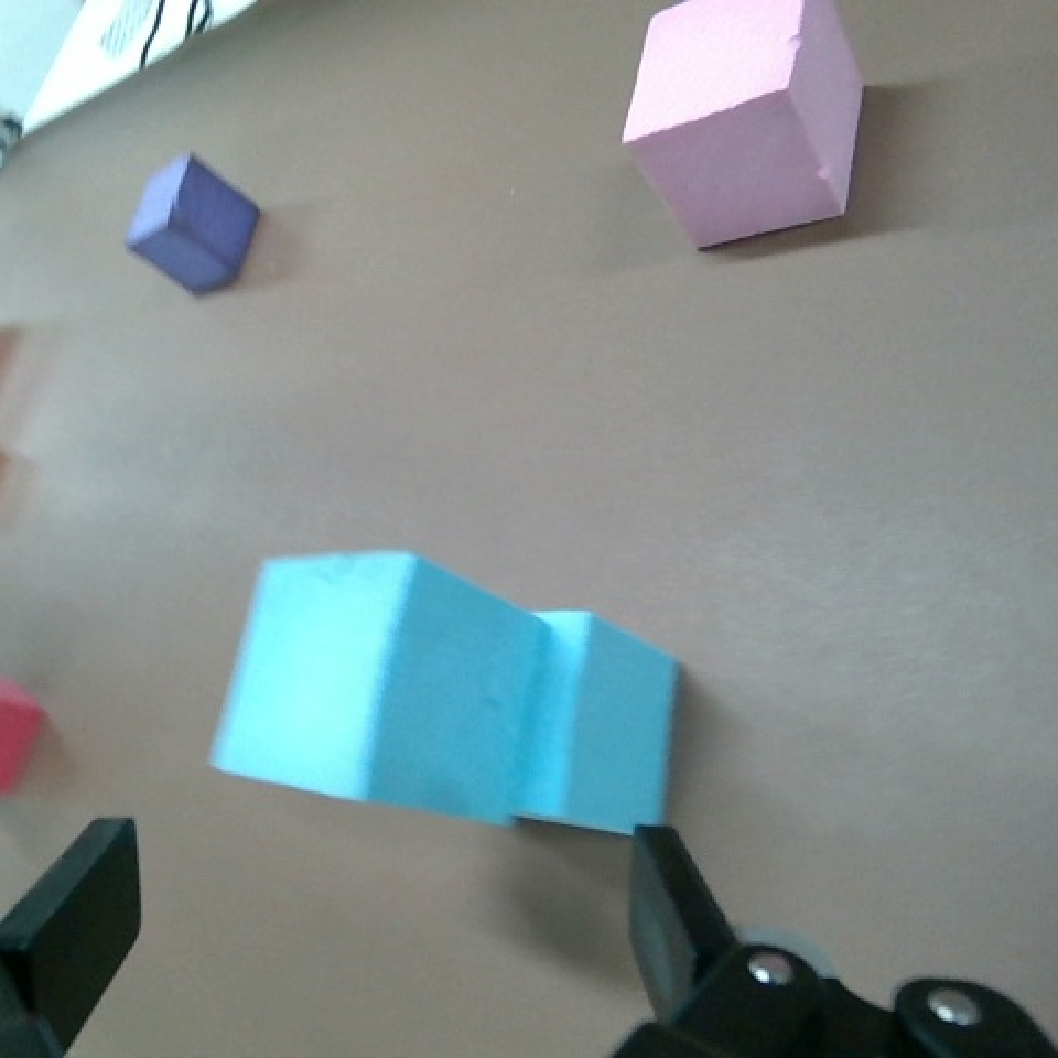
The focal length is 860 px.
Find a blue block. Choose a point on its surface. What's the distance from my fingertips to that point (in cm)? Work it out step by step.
Where the fingertips would meet: at (392, 843), depth ≈ 16.4 cm
Blue block: at (602, 706), depth ≈ 25.1 cm
Forward = object depth − fingertip depth = 25.1 − 16.4 = 8.7 cm
Right of the fingertips ≈ 5.6 cm
Down from the fingertips ≈ -0.9 cm
Total distance = √(forward² + right² + down²) = √(8.7² + 5.6² + (-0.9)²) = 10.4 cm
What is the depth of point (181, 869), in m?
0.415
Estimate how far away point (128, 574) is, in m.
0.555
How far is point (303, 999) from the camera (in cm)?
34.0
